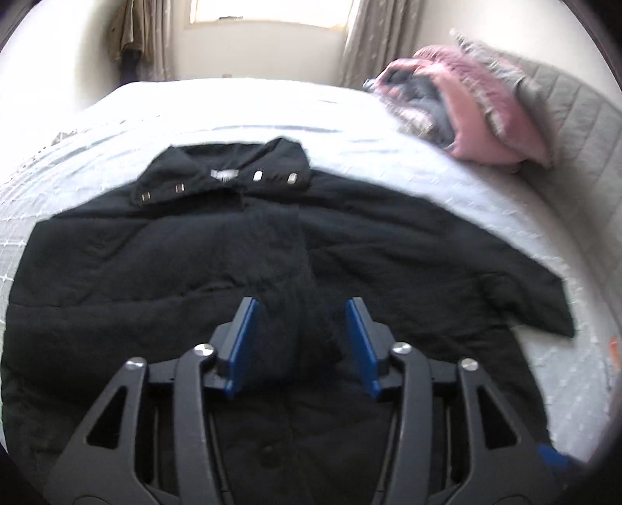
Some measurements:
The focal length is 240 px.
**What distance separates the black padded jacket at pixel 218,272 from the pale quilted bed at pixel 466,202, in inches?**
20.1 inches

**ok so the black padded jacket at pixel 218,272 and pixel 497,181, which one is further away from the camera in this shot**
pixel 497,181

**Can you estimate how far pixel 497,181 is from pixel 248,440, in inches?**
35.3 inches

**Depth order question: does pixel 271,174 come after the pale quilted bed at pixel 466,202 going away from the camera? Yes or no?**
no

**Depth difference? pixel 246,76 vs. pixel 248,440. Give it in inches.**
59.8 inches

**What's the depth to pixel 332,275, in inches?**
8.9 inches

